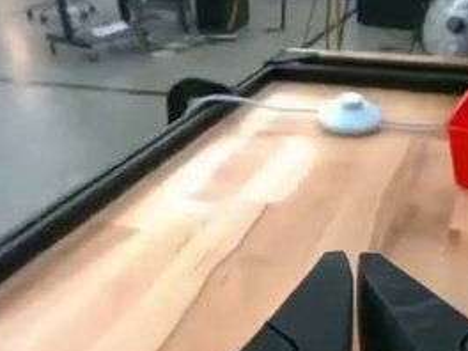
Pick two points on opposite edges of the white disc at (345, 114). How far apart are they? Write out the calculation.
Physical size ≈ 6.1 cm
Edges: (318, 114), (380, 114)
Size in pixels = 380 - 318 = 62 px
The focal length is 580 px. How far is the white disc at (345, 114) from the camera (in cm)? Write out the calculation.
Distance = focal length × physical size / size in pixels = 580 × 6.1 / 62 = 57.1 cm
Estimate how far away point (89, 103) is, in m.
3.185
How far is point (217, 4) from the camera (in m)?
4.259
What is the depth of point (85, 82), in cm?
348.4
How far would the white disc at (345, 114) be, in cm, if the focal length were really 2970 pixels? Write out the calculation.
Distance = focal length × physical size / size in pixels = 2970 × 6.1 / 62 = 292.2 cm
